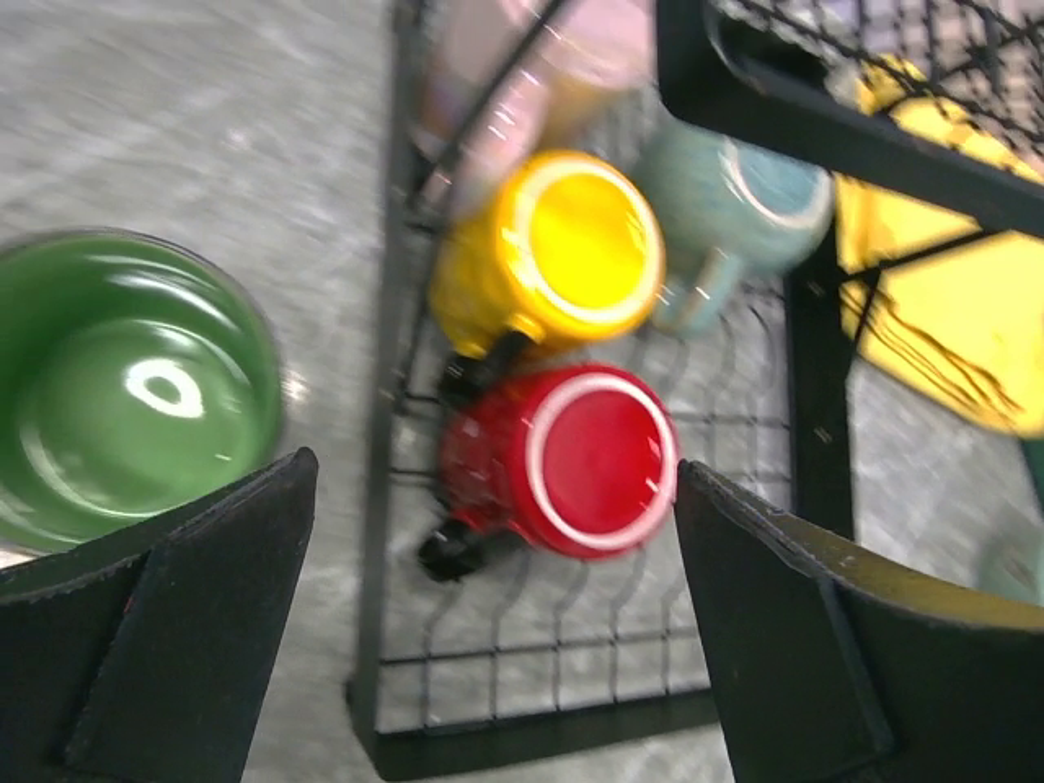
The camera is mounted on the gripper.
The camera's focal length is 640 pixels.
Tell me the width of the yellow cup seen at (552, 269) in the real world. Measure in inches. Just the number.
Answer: 3.0
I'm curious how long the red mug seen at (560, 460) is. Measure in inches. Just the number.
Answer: 4.6
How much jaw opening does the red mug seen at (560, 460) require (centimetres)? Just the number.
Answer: 7.2
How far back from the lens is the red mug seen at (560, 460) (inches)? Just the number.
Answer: 10.0
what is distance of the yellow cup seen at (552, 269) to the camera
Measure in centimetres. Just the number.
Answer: 26.3
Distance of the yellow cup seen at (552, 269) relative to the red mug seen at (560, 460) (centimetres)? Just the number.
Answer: 7.8
